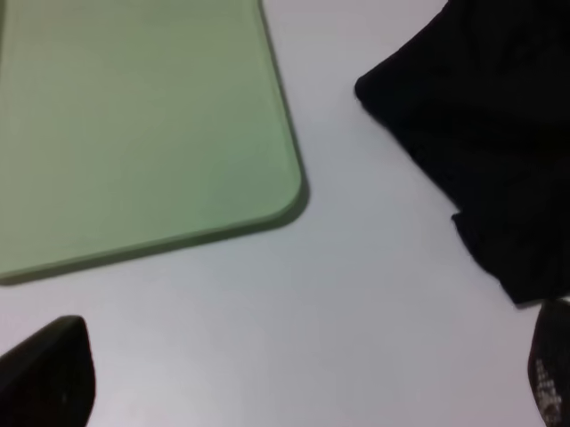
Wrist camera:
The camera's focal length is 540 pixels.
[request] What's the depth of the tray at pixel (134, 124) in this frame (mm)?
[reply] 450 mm
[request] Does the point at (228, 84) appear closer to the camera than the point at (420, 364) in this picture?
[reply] No
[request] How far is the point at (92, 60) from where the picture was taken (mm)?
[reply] 491 mm
